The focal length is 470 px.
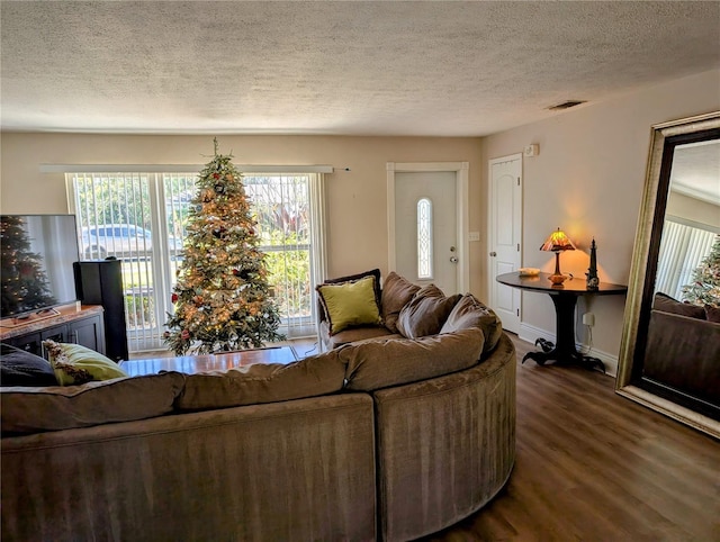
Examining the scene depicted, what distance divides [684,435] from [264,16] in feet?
11.1

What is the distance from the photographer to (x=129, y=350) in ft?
16.8

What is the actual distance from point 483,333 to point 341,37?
65.9 inches

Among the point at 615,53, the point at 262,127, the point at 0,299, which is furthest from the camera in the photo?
the point at 262,127

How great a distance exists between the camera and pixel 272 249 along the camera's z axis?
541cm

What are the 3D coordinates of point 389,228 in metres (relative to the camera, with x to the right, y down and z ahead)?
(0.36, -0.51, 5.68)

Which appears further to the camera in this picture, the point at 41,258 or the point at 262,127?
the point at 262,127

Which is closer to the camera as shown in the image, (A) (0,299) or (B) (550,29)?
(B) (550,29)

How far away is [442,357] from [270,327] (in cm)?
286

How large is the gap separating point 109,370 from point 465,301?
1924 millimetres

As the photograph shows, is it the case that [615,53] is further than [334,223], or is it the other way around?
[334,223]

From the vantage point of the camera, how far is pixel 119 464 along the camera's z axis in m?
1.62

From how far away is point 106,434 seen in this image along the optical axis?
5.30ft

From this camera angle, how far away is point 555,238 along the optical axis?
170 inches

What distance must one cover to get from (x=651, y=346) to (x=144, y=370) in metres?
3.75

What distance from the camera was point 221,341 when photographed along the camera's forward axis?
440cm

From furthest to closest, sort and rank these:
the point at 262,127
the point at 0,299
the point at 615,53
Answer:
the point at 262,127 → the point at 0,299 → the point at 615,53

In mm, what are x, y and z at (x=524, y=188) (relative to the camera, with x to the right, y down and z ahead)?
(1819, -913, 5141)

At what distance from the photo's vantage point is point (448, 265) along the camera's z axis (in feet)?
19.7

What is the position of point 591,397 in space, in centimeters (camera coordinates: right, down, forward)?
(177, 97, 356)

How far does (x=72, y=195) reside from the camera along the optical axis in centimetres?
489

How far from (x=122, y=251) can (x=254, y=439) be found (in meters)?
4.03

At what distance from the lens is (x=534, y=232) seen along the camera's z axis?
5.02 meters
